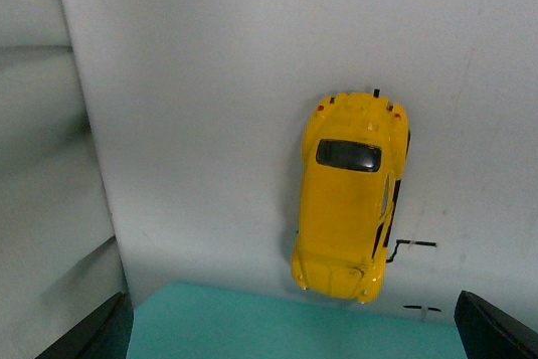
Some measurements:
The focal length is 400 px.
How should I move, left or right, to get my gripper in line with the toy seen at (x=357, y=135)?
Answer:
Right
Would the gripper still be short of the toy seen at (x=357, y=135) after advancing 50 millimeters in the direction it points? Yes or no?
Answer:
Yes
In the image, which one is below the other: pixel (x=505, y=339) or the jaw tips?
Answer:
Pixel (x=505, y=339)
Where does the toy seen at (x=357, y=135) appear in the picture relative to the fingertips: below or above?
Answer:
Above
